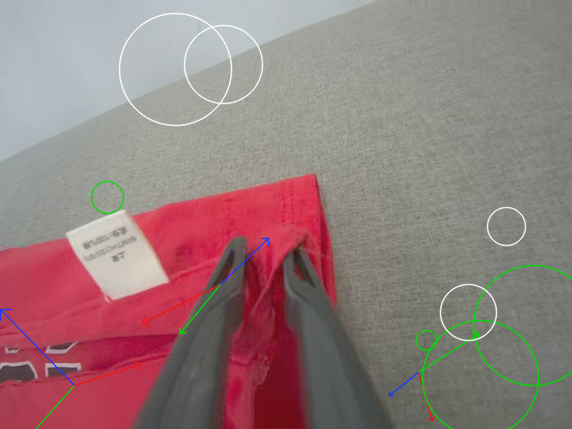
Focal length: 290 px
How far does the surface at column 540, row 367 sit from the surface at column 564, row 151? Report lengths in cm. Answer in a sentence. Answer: The surface at column 564, row 151 and the surface at column 540, row 367 are 10.1 centimeters apart.
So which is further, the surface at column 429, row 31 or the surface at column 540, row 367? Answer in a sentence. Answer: Of the surface at column 429, row 31 and the surface at column 540, row 367, the one farther from the camera is the surface at column 429, row 31.
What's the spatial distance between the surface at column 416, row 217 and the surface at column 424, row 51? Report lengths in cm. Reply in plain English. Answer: Straight-line distance, the surface at column 416, row 217 to the surface at column 424, row 51: 14.2 centimeters.
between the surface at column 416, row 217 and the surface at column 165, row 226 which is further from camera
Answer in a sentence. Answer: Of the surface at column 416, row 217 and the surface at column 165, row 226, the one farther from the camera is the surface at column 165, row 226.
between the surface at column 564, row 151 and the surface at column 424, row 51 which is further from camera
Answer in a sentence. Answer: From the camera's viewpoint, the farther of the surface at column 564, row 151 and the surface at column 424, row 51 is the surface at column 424, row 51.
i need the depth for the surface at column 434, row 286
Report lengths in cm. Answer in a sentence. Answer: The surface at column 434, row 286 lies at roughly 12.2 centimeters from the camera.
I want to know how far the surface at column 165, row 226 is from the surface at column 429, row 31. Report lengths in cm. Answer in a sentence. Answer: The Euclidean distance from the surface at column 165, row 226 to the surface at column 429, row 31 measures 23.8 centimeters.
